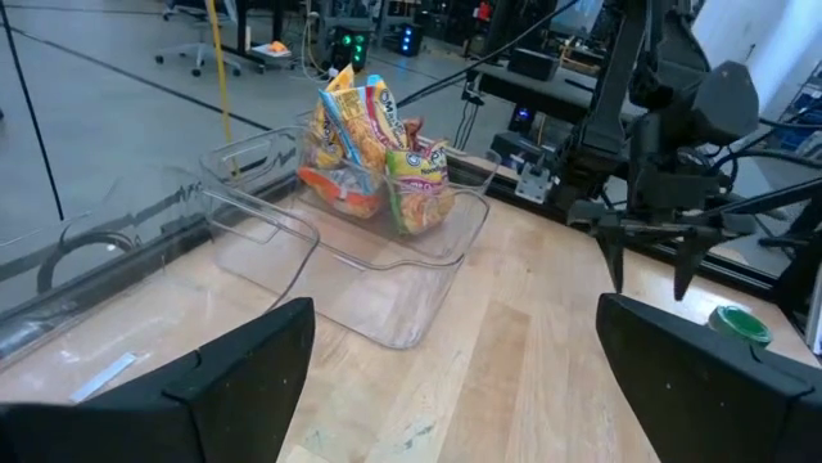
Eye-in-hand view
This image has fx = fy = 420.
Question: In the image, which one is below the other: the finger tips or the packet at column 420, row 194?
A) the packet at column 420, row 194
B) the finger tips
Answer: B)

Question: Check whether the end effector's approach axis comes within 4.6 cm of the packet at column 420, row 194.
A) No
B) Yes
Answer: A)

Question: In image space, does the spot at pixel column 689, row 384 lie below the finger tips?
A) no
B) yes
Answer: B)

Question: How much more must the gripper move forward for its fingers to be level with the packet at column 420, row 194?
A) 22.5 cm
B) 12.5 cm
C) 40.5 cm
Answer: C)

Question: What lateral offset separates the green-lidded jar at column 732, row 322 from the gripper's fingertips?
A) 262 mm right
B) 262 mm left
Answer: A)

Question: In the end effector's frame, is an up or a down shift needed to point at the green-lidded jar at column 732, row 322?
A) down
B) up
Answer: A)

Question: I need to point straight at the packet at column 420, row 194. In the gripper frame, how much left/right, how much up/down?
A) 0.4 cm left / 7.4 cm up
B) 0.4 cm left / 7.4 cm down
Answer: B)

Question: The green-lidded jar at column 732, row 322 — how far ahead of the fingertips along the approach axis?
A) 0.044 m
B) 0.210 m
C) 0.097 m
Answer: B)

